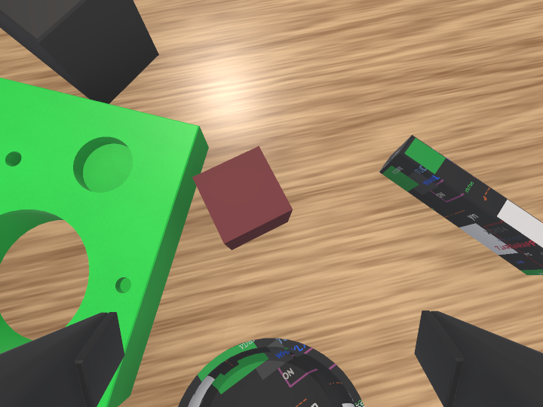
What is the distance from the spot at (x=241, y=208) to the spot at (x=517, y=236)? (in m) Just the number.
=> 0.110
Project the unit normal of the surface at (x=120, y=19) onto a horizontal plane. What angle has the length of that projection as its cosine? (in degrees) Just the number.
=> 0
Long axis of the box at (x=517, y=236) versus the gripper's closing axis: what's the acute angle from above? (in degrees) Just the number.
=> 38
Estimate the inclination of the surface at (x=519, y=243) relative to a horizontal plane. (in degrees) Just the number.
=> 90
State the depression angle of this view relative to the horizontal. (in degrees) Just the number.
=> 77
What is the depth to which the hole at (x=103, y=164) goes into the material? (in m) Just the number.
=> 0.007
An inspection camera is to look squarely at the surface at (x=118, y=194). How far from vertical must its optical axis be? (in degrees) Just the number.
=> 0
